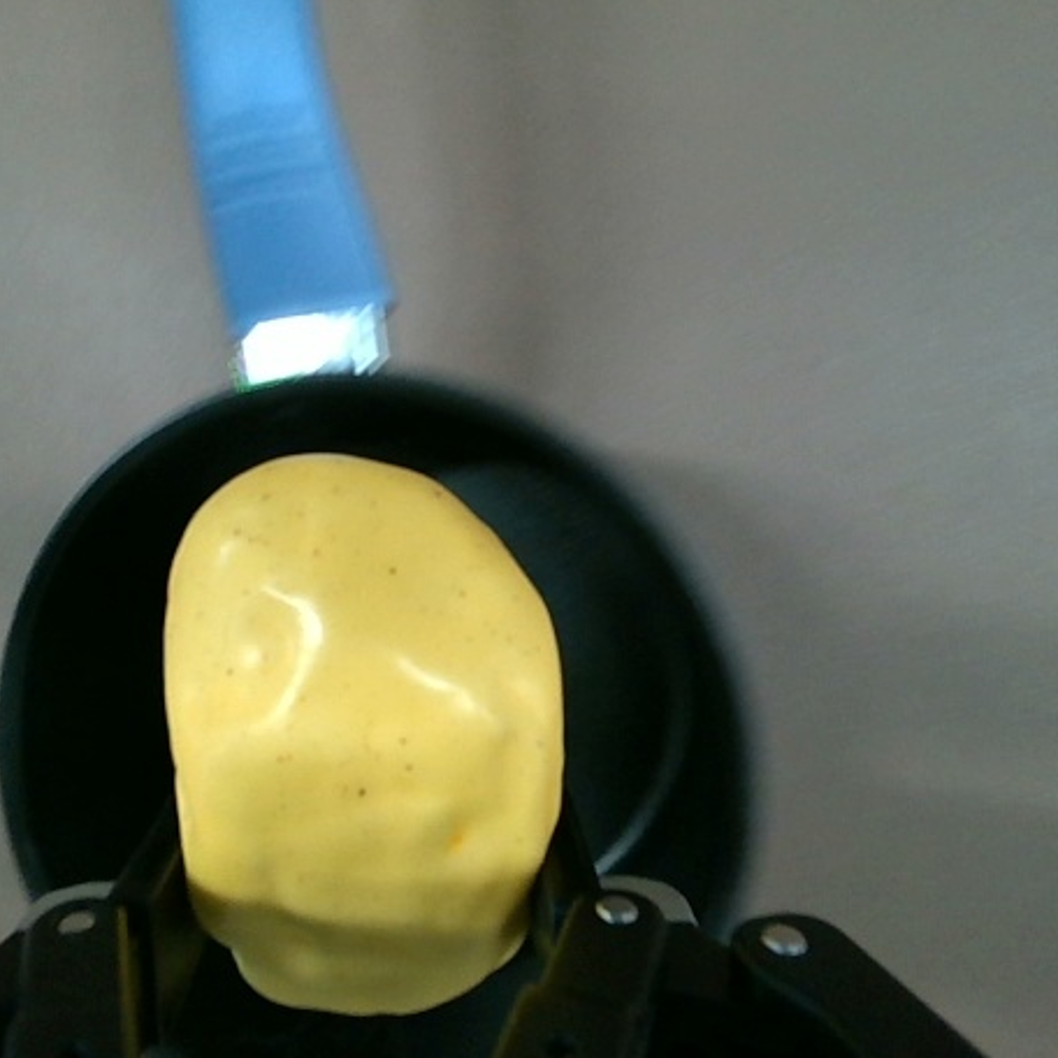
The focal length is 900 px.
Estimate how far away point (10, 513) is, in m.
0.30
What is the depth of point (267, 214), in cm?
18.6
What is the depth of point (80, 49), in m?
0.29
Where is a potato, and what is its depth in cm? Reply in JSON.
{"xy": [365, 692], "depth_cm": 12.3}
